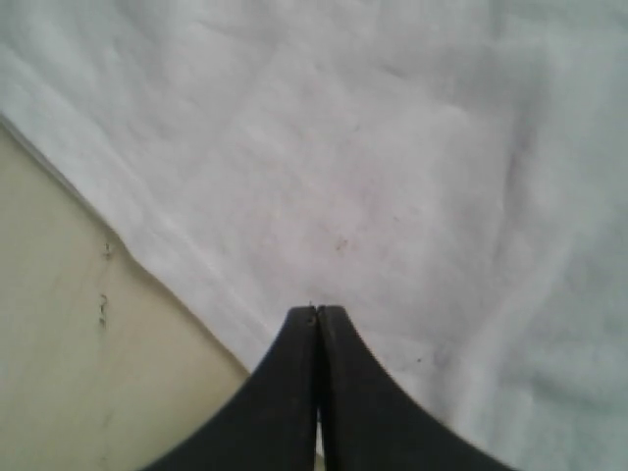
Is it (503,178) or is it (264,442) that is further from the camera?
(503,178)

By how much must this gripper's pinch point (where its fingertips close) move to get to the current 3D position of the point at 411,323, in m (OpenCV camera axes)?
(0.033, 0.007, 0.051)

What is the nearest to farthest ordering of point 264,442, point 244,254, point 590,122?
point 264,442
point 590,122
point 244,254

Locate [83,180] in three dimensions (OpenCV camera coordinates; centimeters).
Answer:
(-9.2, -1.4, 19.6)

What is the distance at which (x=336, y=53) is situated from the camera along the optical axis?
161 mm

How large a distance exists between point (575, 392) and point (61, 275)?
0.654ft

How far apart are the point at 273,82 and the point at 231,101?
0.057ft

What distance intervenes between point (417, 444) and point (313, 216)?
0.114 metres

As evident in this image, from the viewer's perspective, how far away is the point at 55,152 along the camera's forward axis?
0.197 m

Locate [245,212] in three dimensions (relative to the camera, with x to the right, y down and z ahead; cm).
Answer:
(-2.5, 0.0, 18.1)

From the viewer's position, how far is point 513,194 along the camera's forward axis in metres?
0.153

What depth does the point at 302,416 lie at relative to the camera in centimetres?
7.1

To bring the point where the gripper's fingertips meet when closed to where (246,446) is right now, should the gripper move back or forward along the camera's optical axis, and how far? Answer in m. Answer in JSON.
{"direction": "back", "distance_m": 0.057}

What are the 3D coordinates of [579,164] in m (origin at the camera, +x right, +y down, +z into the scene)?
(0.080, -0.015, 0.145)

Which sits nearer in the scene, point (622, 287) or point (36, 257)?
point (622, 287)

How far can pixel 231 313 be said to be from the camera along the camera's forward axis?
18.6 centimetres

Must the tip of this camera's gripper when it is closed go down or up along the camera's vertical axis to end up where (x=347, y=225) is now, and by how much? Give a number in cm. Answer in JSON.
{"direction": "up", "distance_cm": 2.8}

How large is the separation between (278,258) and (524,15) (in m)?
0.112

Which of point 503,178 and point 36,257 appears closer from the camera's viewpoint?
point 503,178

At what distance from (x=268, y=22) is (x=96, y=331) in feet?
0.470

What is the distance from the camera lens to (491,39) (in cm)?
14.6

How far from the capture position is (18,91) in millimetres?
198

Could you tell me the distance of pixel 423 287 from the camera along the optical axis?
167mm

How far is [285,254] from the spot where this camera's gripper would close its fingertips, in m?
0.063

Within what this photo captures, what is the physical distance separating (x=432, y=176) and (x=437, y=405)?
0.266ft

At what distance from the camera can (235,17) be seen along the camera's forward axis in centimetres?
16.9

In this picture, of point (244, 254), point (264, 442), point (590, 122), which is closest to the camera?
point (264, 442)
